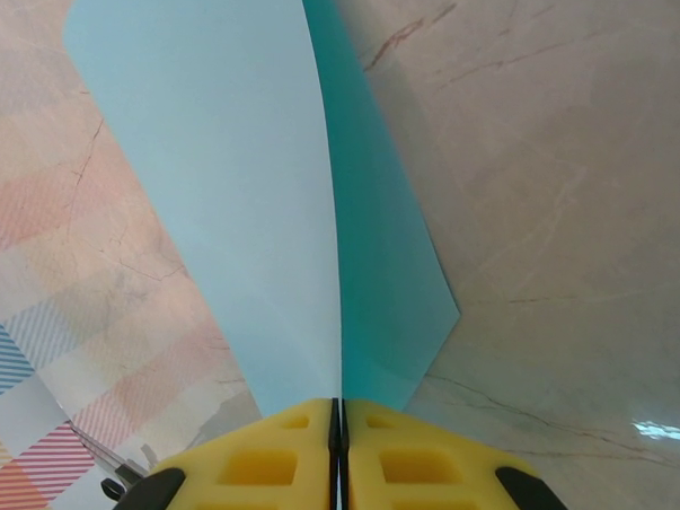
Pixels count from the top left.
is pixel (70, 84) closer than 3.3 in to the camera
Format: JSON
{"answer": false}
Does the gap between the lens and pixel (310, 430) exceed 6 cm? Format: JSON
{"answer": true}
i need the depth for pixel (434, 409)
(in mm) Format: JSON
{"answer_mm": 107}
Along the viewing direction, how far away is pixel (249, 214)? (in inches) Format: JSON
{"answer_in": 4.2}
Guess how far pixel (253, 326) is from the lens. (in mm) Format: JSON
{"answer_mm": 132}
